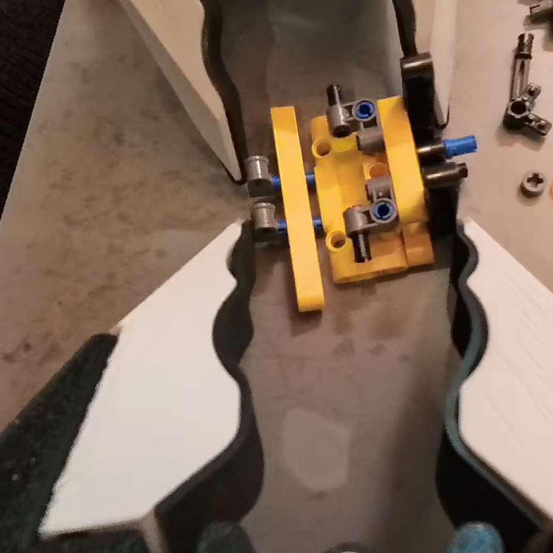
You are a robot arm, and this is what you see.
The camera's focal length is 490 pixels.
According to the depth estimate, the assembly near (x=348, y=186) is 151 millimeters from the camera.
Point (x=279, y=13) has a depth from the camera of 188 millimeters.
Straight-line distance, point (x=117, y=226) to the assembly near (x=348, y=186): 85 millimeters.
